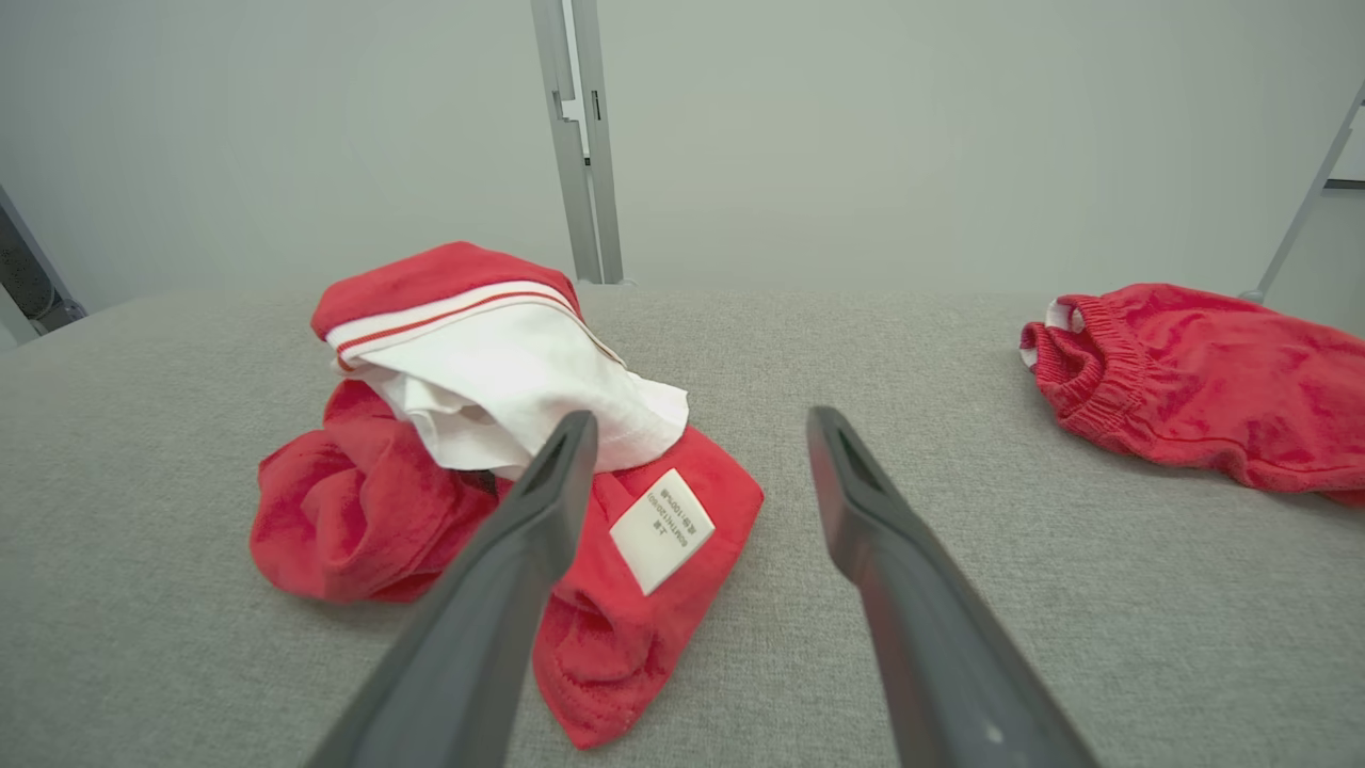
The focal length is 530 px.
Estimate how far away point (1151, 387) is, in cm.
24.8
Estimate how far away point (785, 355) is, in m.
0.346
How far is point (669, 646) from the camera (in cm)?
16.7
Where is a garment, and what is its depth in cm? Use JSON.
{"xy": [1191, 380], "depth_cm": 25.1}
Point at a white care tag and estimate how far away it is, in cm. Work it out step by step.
Location: (665, 526)
Opposite edges: (626, 562), (695, 499)
Size in the image = sqrt((695 - 626)^2 + (562 - 499)^2) = 93 px
Physical size: about 3.1 cm
Distance from the camera = focal length * physical size / size in the image = 530 * 3.1 / 93 = 17.7 cm
